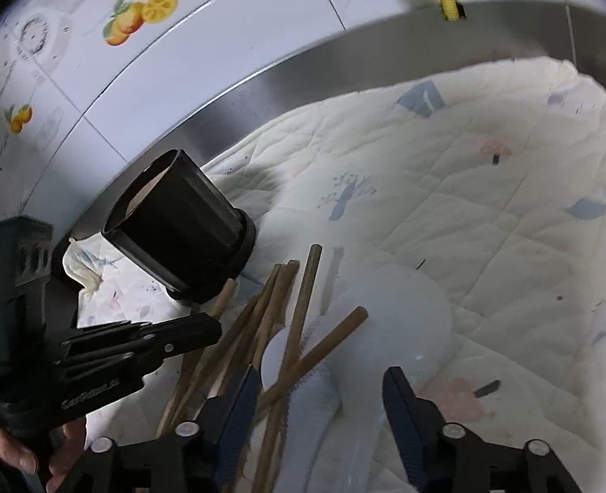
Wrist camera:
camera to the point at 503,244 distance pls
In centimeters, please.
16 centimeters

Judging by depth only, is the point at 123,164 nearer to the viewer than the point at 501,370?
no

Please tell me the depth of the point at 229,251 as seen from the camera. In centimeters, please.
26 centimeters

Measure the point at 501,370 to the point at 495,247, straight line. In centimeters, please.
8 centimeters

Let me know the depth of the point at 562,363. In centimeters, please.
10 centimeters

